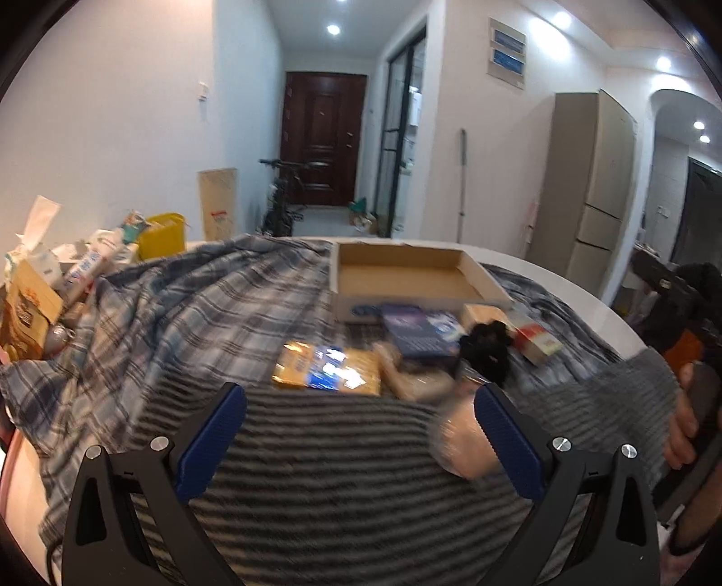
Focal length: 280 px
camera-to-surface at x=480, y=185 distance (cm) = 155
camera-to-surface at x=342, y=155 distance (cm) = 369
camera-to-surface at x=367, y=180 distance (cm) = 341
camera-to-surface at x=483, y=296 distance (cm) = 40
